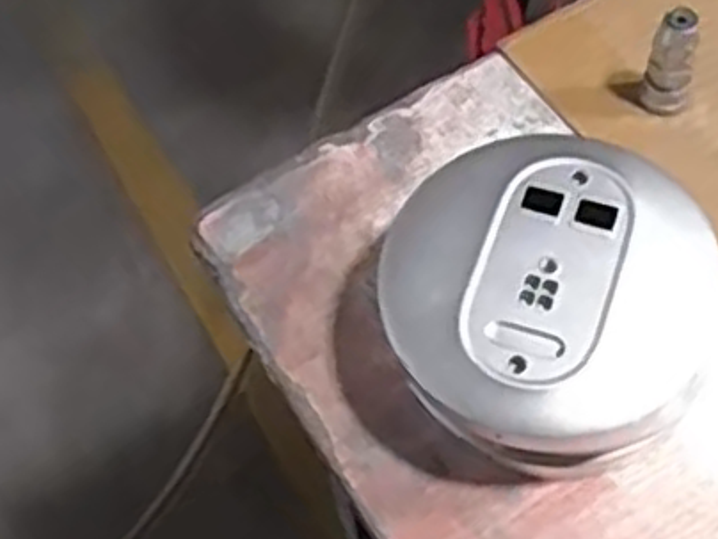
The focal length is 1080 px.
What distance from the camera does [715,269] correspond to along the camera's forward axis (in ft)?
1.41

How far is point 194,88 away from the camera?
1386 mm

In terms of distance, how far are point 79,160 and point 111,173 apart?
0.141ft

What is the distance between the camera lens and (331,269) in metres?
0.51

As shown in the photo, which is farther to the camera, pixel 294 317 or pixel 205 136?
pixel 205 136

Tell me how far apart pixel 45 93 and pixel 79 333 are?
0.33m

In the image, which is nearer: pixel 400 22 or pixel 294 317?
pixel 294 317

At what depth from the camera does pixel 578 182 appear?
0.44 meters

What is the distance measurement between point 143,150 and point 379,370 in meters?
0.90

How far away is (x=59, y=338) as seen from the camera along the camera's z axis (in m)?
1.28

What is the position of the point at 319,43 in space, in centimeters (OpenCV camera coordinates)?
(-4.8, -27.2, 129.7)

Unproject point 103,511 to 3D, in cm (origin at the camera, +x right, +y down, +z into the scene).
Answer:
(-25.5, 24.2, 108.6)

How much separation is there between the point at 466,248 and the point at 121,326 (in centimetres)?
93.7

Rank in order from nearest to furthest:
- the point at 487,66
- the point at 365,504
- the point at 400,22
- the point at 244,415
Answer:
the point at 365,504 → the point at 487,66 → the point at 244,415 → the point at 400,22

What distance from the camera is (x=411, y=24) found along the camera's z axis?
1.62m

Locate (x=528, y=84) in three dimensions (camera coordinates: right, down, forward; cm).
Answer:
(8.6, -9.4, 54.6)

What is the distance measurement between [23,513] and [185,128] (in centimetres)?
48.0

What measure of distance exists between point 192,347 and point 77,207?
0.23 metres

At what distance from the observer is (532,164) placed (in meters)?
0.45

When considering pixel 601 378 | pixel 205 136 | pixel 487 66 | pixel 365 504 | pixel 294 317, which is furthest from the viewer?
pixel 205 136

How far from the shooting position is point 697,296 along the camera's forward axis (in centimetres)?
42.1

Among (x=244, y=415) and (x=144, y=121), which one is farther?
(x=144, y=121)

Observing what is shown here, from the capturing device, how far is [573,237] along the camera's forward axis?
1.406 ft
